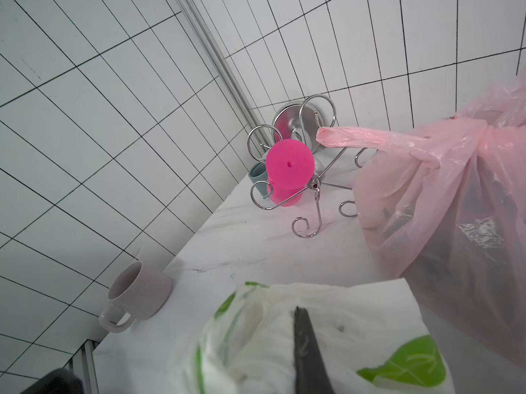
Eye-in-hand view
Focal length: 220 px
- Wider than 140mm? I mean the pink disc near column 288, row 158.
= No.
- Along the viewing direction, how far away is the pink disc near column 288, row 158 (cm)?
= 34.9
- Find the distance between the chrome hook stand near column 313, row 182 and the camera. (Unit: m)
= 0.359
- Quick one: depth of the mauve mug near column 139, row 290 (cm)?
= 47.7
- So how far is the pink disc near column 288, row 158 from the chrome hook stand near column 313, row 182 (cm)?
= 5.4
